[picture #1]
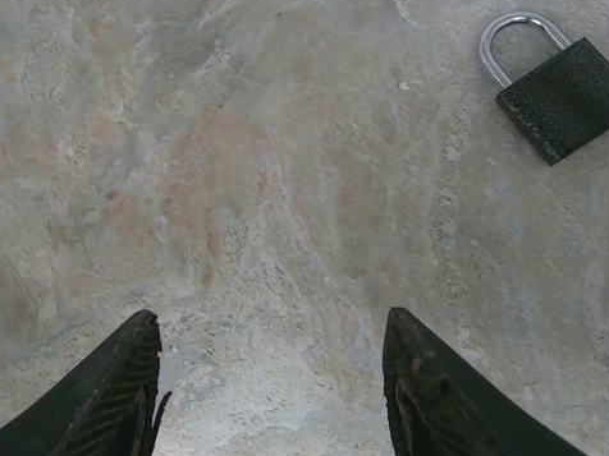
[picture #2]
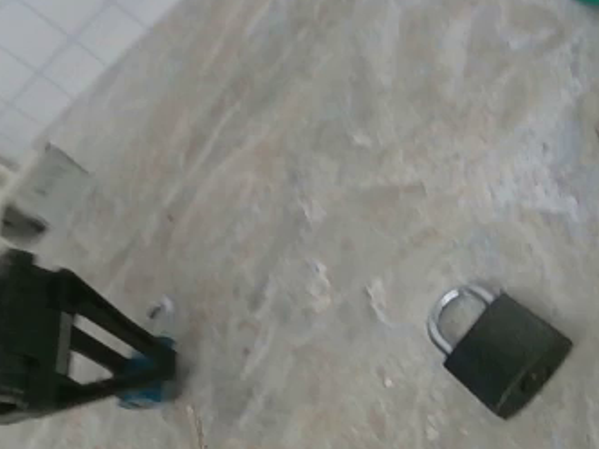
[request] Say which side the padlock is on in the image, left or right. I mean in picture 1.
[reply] right
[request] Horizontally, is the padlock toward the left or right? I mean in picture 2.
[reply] right
